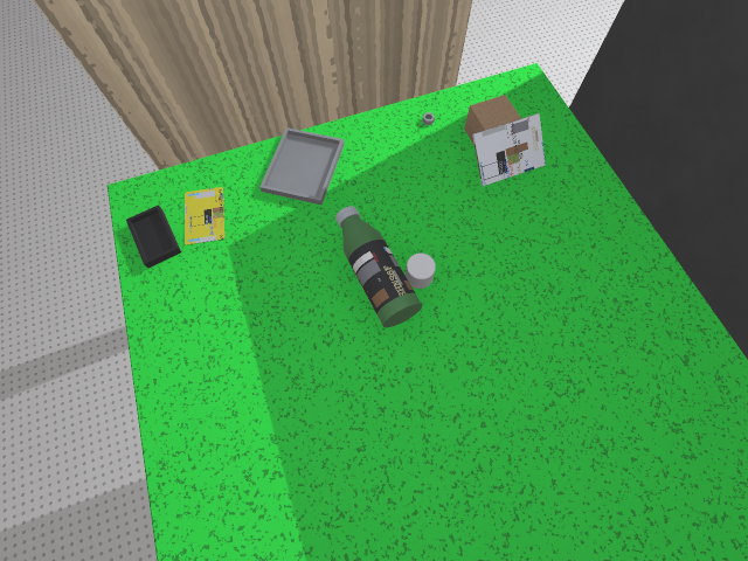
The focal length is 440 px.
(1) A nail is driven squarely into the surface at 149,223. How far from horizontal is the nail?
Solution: 88 degrees
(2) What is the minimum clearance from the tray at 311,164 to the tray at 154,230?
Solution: 13.2 cm
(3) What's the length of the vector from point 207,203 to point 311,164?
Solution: 15.7 cm
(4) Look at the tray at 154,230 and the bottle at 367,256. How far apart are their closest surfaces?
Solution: 21.1 cm
